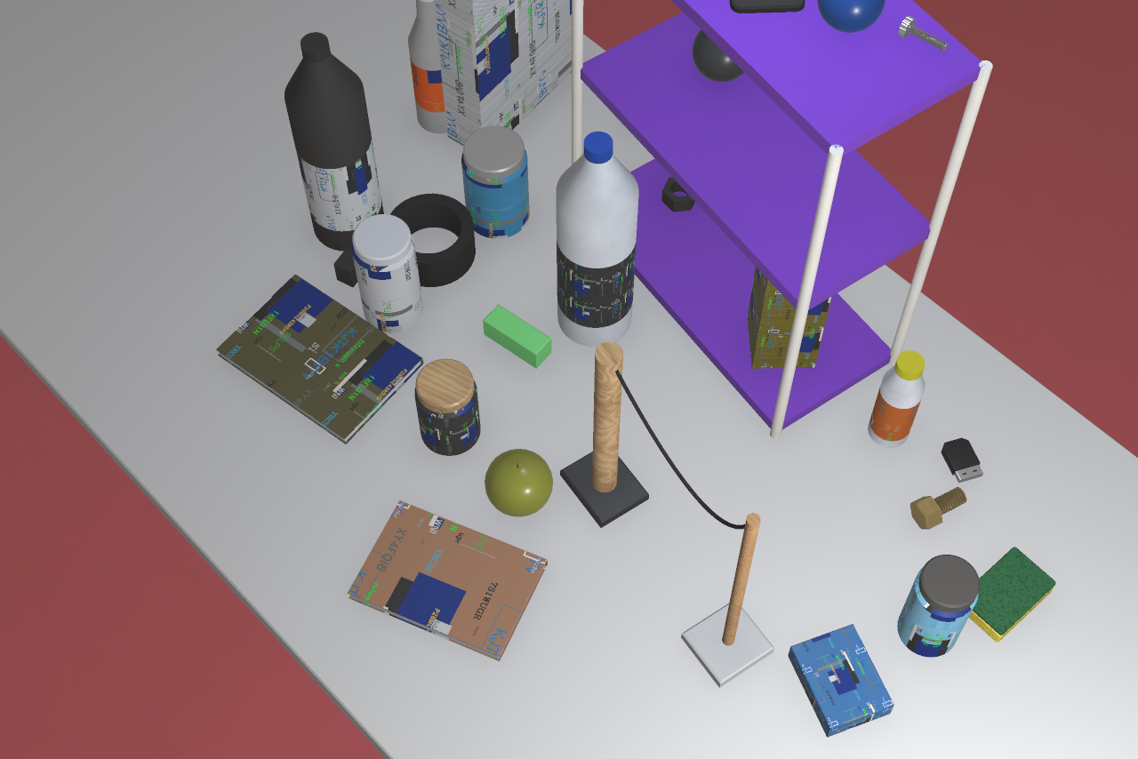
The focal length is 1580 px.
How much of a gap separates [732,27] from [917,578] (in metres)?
0.569

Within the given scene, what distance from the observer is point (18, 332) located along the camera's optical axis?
1.864m

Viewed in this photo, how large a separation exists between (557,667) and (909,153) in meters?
1.651

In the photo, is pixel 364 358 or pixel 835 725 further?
pixel 364 358

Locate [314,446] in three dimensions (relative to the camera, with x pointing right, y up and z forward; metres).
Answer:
(-0.286, -0.075, 1.781)

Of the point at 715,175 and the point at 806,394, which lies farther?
the point at 806,394

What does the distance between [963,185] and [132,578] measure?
5.346 ft

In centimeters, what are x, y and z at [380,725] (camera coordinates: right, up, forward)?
(-19.1, -35.1, 160.6)

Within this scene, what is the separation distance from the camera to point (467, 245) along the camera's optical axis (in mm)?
1873

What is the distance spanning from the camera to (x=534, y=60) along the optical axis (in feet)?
6.490

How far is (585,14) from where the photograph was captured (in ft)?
10.394

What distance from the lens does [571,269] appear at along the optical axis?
1.739m

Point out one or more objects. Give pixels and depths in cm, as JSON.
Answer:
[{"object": "bolt", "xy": [920, 34], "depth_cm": 143.2}, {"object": "jar", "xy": [447, 407], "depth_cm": 168.5}]

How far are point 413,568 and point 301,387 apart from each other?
10.53 inches

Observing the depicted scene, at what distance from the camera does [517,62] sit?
194.3cm

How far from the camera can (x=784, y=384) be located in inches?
66.48

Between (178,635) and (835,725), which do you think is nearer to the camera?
(835,725)

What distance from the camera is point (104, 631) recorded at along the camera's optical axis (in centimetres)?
246.1
